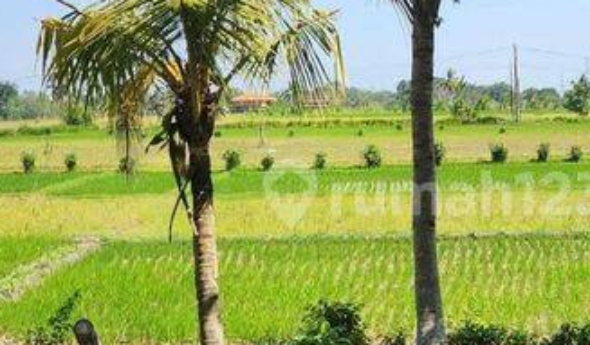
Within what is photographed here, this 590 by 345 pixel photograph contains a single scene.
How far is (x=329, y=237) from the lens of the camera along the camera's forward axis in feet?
48.7

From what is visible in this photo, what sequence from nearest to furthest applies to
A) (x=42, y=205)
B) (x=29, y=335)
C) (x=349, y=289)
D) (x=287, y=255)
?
(x=29, y=335)
(x=349, y=289)
(x=287, y=255)
(x=42, y=205)

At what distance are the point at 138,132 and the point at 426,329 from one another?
7.96ft

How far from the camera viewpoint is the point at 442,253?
12.9 m

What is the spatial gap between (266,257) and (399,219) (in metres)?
5.33

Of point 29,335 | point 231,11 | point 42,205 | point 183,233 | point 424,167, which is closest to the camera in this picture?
point 231,11

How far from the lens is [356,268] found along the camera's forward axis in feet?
39.3

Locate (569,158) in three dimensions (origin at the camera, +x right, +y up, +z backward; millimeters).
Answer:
(10735, 583, -31386)

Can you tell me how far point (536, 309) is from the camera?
8757 mm

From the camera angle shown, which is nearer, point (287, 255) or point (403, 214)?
point (287, 255)

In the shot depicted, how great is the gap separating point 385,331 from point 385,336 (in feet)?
5.22

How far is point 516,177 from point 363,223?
30.7ft

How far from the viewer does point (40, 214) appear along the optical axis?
20.2 meters

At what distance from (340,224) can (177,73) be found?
1224cm

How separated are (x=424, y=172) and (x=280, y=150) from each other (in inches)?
1321

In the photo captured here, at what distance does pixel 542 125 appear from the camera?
5318cm

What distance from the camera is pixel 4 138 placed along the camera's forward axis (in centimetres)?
5903

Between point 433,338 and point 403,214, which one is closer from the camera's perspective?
point 433,338

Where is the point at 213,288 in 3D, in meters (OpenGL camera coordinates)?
(-0.48, -0.71, -5.23)

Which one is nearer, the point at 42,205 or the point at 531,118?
the point at 42,205

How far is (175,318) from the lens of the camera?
9219 mm

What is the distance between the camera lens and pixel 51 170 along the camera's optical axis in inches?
1372

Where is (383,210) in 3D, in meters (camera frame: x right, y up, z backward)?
(2.10, -0.90, -19.58)
